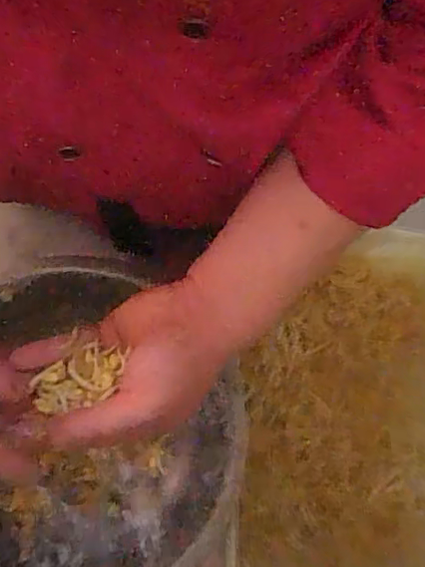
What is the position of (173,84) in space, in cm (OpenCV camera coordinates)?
(-2.6, -13.2, 36.5)

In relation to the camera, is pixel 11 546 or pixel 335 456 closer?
pixel 11 546

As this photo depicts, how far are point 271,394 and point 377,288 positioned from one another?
0.493 ft

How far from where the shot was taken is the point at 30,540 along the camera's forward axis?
45.0 cm

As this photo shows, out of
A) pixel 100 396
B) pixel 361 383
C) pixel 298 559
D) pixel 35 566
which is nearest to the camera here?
pixel 100 396

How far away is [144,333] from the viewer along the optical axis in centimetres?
36.7

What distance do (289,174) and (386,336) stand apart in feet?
0.900

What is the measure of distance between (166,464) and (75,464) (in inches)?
3.27

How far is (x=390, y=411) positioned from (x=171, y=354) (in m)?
0.270

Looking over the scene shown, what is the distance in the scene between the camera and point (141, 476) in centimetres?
49.4

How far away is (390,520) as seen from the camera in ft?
1.647

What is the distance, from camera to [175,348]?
1.214 feet

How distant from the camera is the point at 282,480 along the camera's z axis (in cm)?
51.8

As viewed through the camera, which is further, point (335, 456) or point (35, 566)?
point (335, 456)

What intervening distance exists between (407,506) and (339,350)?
144 millimetres

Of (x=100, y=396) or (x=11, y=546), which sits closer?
(x=100, y=396)

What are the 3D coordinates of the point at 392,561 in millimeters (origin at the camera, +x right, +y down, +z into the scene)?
(150, 231, 488)

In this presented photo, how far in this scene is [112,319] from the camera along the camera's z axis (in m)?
0.382

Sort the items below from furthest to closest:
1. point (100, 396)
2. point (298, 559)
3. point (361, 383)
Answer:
point (361, 383) > point (298, 559) > point (100, 396)

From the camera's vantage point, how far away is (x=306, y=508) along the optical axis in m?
0.510

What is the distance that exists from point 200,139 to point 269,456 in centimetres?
30.1

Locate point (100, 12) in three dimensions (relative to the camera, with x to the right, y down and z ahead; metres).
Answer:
(-0.072, -0.175, 0.351)

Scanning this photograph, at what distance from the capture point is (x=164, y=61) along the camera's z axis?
357 mm
